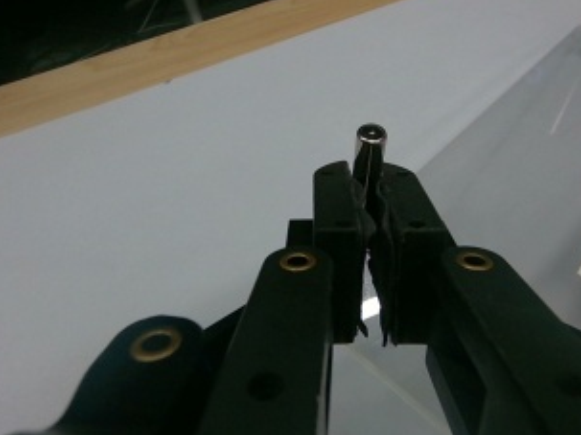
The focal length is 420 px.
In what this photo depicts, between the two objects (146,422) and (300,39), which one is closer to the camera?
(146,422)

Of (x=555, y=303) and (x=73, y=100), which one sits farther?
(x=73, y=100)

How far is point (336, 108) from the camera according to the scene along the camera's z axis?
0.234m

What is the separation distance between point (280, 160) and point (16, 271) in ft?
0.424

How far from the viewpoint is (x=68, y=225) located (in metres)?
0.209

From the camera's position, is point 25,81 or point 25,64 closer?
point 25,81

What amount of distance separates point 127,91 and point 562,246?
0.939 feet

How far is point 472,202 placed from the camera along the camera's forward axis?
0.180 metres

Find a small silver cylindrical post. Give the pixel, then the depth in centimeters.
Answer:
(369, 140), 9.8 centimeters

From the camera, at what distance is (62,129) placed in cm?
25.7

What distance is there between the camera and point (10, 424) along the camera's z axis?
155 millimetres

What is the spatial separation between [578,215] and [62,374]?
216 millimetres

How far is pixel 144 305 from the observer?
176mm

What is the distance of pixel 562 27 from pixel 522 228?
0.171 m

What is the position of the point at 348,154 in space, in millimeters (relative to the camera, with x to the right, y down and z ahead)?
(30, -32, 210)

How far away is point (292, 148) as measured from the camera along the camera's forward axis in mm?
219

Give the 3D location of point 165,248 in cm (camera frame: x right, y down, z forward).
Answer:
(-5.5, 1.4, 19.2)

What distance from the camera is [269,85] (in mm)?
256
